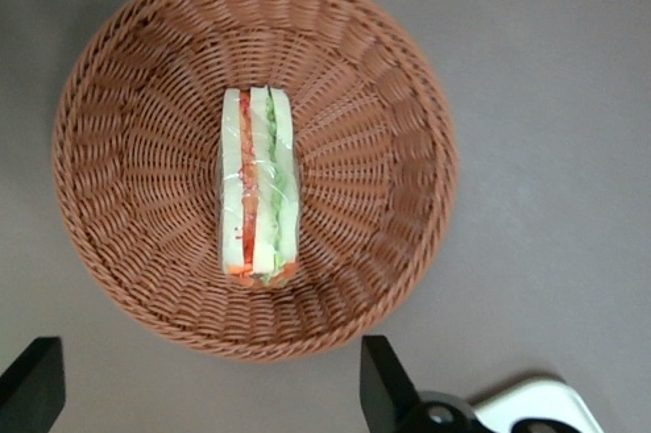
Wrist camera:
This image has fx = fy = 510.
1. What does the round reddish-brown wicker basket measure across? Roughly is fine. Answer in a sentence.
In reality, the round reddish-brown wicker basket is 0.29m wide.
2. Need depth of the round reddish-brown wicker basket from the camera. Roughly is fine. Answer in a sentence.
By my estimate, the round reddish-brown wicker basket is 0.42m from the camera.
